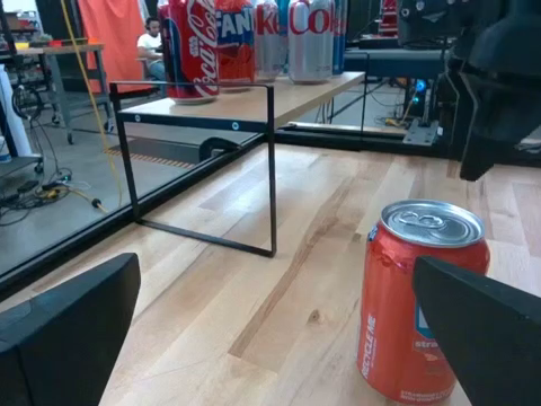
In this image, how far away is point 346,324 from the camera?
312mm

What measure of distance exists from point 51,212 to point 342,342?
265.2 cm

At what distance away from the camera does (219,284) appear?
1.187 feet

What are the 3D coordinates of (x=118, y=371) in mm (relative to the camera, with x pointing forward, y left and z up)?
(269, 116, -129)

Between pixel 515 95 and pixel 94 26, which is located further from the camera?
pixel 94 26

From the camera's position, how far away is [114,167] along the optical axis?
318.6 cm

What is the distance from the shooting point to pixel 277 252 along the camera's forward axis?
1.353ft

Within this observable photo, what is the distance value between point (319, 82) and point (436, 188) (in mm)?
233

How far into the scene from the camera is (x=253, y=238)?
0.44 meters

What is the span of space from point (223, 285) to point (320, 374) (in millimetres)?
132

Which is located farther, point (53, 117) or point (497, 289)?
point (53, 117)

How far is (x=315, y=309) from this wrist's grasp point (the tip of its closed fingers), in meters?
0.23

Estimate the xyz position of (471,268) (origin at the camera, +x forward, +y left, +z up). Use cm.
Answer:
(19.3, -10.2, -3.4)

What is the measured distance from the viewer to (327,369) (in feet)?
0.89

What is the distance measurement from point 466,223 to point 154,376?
0.769 ft

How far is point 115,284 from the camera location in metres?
0.09

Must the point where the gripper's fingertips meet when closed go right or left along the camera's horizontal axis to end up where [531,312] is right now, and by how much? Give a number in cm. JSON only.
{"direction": "right", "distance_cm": 4.8}

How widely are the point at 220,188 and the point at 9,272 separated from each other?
30.5 cm

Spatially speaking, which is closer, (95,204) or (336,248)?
(336,248)

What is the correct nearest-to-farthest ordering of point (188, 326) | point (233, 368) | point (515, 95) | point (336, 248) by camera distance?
point (515, 95) → point (233, 368) → point (188, 326) → point (336, 248)

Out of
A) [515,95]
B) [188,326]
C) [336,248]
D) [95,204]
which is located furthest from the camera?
[95,204]

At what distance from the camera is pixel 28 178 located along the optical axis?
9.691 feet

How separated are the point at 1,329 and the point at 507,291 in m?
0.10

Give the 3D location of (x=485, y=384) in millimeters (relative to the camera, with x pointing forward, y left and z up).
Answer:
(83, -47, -40)

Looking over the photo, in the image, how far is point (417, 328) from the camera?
0.680ft

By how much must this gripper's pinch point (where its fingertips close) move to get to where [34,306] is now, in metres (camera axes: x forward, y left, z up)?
(-0.043, 0.048, 0.000)

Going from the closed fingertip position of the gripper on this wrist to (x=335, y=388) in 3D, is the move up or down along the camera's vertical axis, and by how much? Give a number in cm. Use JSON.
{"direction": "down", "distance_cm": 10.9}
